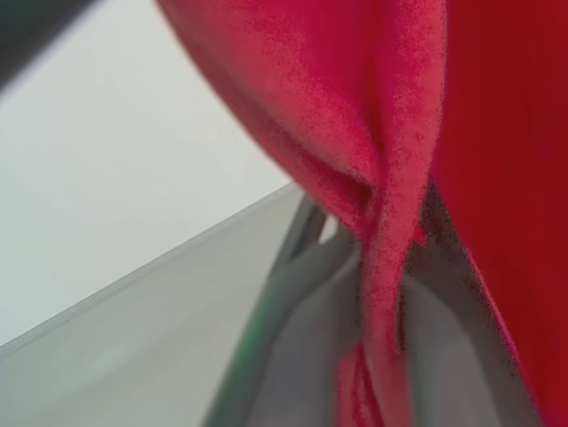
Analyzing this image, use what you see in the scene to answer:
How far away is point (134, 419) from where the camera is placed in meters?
0.747

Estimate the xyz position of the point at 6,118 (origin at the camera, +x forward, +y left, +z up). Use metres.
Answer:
(0.656, 0.268, 0.093)

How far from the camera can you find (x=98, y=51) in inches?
26.40

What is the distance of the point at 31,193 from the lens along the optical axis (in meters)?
0.721

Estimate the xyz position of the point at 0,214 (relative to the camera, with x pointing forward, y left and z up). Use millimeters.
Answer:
(717, 292, 1)

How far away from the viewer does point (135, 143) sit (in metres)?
0.753

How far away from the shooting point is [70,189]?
0.745 meters

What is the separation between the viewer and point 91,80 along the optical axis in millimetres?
684

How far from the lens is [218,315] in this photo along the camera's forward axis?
814mm

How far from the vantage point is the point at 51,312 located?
830 mm

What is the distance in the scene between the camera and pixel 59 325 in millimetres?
848

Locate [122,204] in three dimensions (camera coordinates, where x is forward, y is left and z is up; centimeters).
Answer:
(79.0, 18.6, 1.3)
